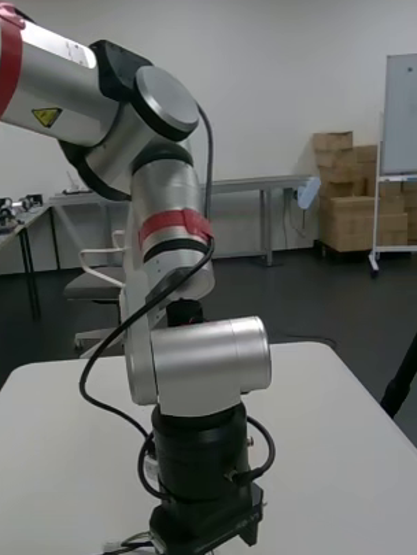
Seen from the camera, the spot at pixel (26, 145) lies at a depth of 486.9 cm.
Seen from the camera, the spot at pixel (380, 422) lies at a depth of 89.8 cm.
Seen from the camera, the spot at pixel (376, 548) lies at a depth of 61.2 cm.
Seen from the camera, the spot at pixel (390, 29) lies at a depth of 499.6 cm.
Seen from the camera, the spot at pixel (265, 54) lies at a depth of 492.8 cm.
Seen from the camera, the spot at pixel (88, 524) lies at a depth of 67.1 cm.
